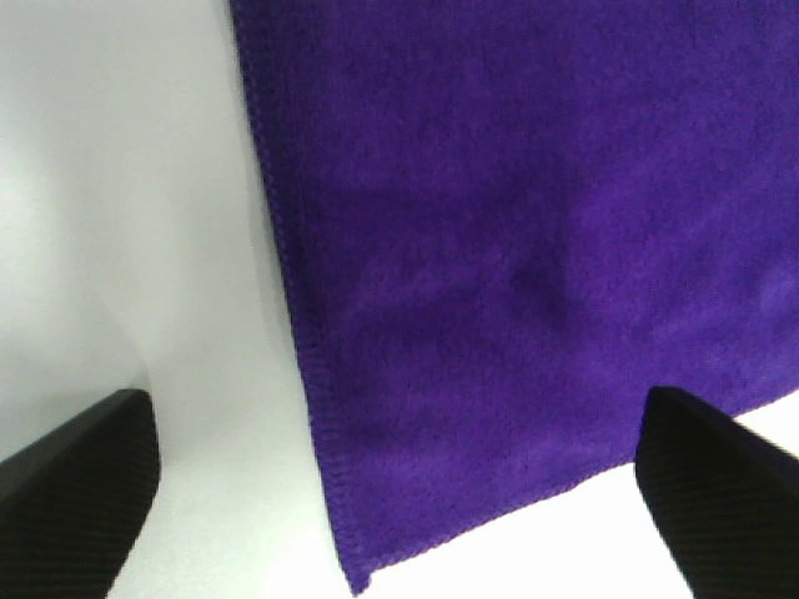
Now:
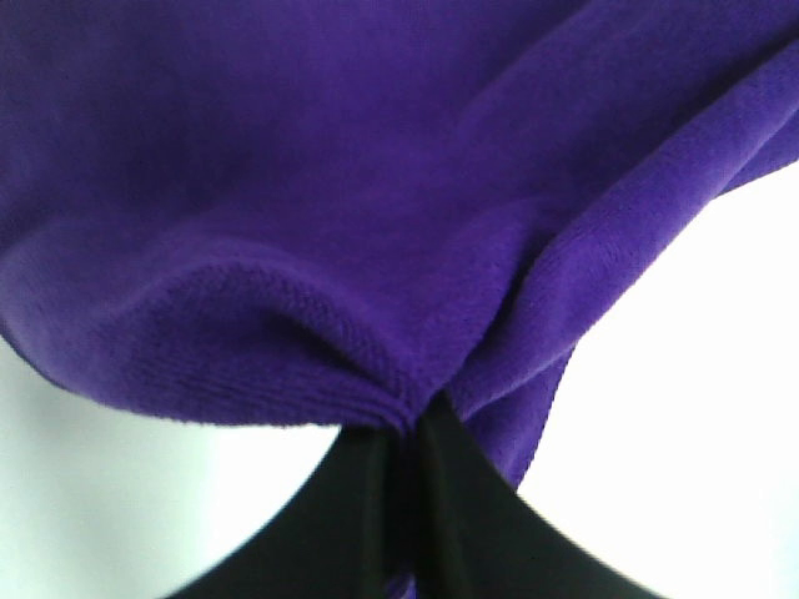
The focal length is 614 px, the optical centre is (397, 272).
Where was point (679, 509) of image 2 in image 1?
out of view
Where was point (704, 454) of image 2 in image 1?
out of view
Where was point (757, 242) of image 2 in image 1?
out of view
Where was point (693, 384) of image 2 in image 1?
out of view
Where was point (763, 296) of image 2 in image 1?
out of view
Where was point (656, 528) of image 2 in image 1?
out of view
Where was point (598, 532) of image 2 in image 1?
out of view
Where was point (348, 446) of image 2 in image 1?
on the gripper
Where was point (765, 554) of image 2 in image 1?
out of view
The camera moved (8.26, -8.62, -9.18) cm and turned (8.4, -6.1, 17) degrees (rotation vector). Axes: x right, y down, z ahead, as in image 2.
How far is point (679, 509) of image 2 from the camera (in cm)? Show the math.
In image 1: out of view, so can't triangulate
Depth ≈ 29.2 cm
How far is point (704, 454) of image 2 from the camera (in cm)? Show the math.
In image 1: out of view, so can't triangulate
Depth ≈ 29.7 cm
